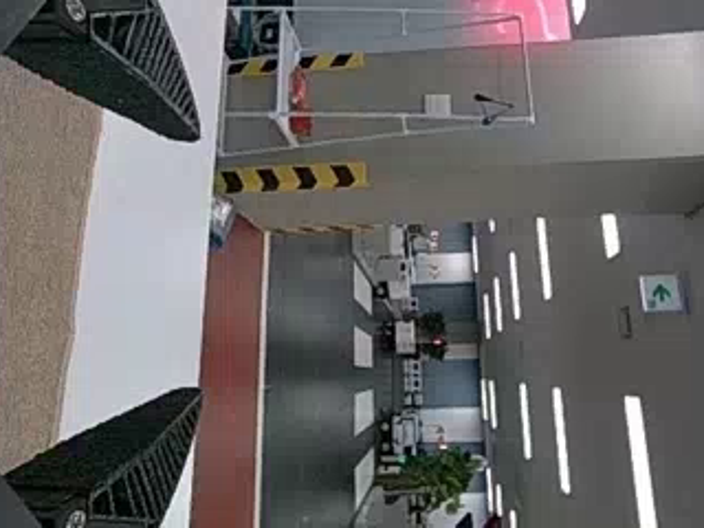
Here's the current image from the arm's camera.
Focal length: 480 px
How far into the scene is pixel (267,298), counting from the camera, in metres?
3.427 metres or so.
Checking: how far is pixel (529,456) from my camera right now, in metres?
Somewhere near 7.882 metres.
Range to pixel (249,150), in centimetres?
The depth is 242.0 centimetres.
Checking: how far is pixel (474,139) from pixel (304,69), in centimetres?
96.0 centimetres
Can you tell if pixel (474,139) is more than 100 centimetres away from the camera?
yes
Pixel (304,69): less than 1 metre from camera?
no
